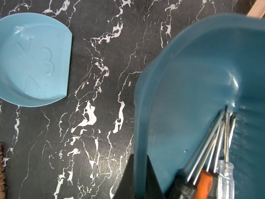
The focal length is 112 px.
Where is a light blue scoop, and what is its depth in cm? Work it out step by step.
Pixel: (27, 60)
Edges: (28, 12), (28, 107)
Apparent span = 107 - 12 = 95 px
True span ≈ 15.2 cm
Distance from the camera = focal length · true span / apparent span = 112 · 15.2 / 95 = 17.9 cm
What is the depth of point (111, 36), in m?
0.201
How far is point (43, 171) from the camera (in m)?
0.191
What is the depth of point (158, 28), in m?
0.199
